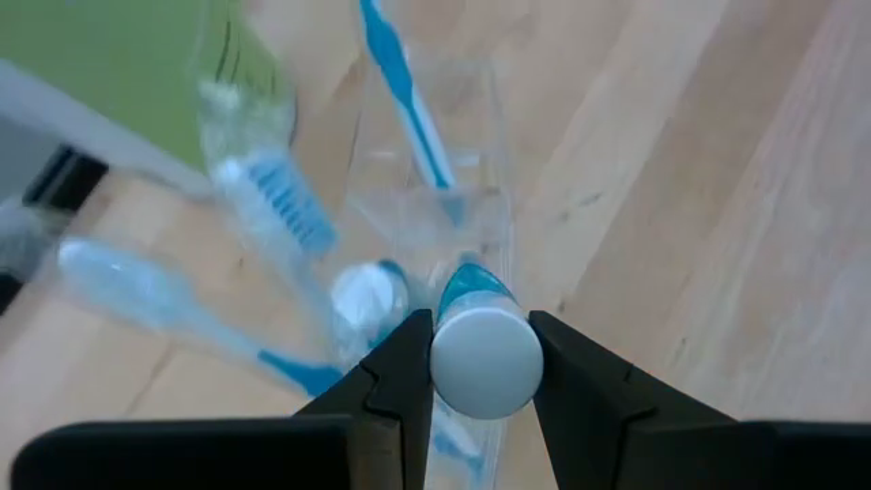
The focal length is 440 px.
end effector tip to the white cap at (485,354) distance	1 inch.
